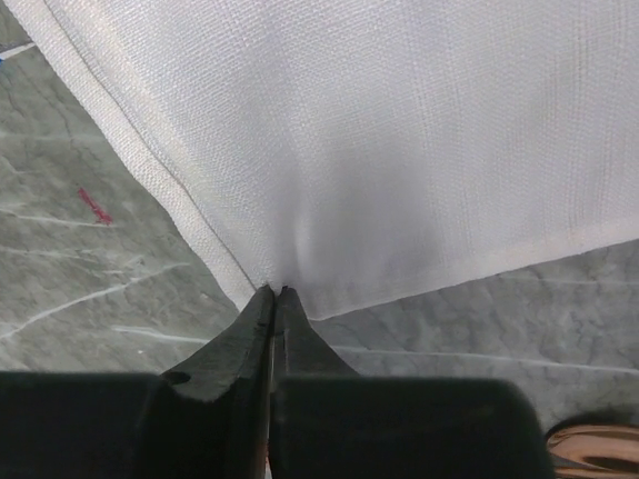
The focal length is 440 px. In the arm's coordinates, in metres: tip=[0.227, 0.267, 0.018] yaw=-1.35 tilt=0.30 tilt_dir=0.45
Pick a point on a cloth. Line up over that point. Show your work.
Cloth: pixel (358, 143)
Where the gripper would land: (278, 287)
Error right in the image ≈ 0.024 m
Error up in the image ≈ 0.053 m
Image right, in the arm's axes = (cos(yaw), sin(yaw)) = (cos(-1.35), sin(-1.35)) = (0.219, -0.976)
Image up, in the arm's axes = (-sin(yaw), cos(yaw)) = (0.976, 0.219)
Move = error right × image right + error up × image up = 0.024 × (0.219, -0.976) + 0.053 × (0.976, 0.219) = (0.057, -0.012) m
New position = tip + move = (0.227, 0.267) + (0.057, -0.012) = (0.284, 0.255) m
Length of the move = √(0.057² + (-0.012)²) = 0.058 m
Lined up already (within 0.02 m)? 0.058 ≥ 0.02, so no
